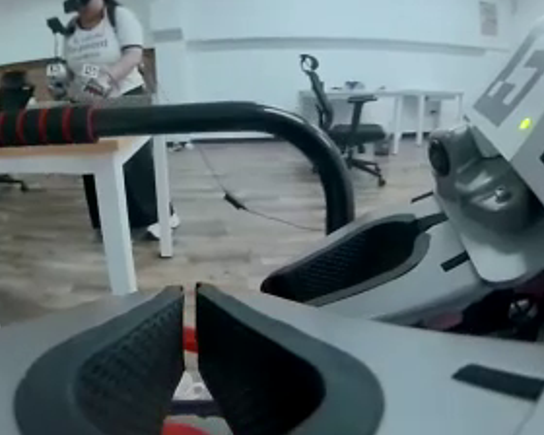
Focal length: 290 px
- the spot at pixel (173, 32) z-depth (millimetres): 3158
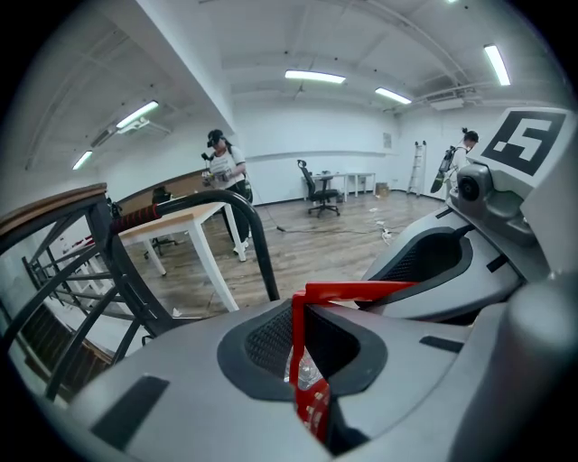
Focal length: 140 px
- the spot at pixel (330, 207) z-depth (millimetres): 2786
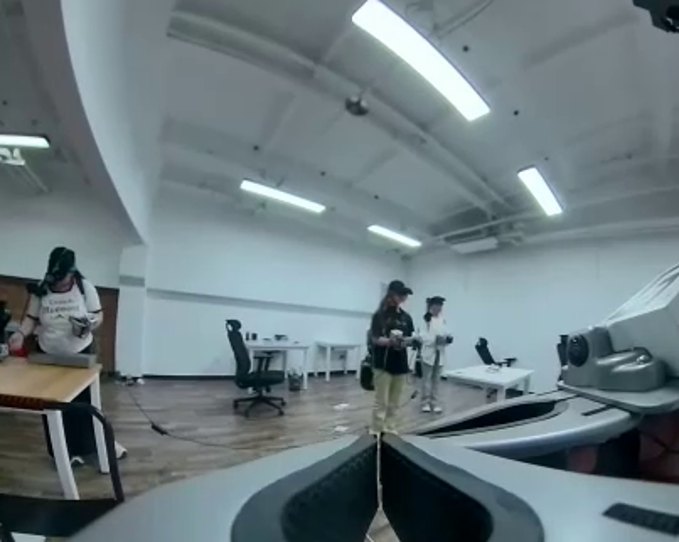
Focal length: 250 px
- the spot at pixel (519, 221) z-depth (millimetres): 3843
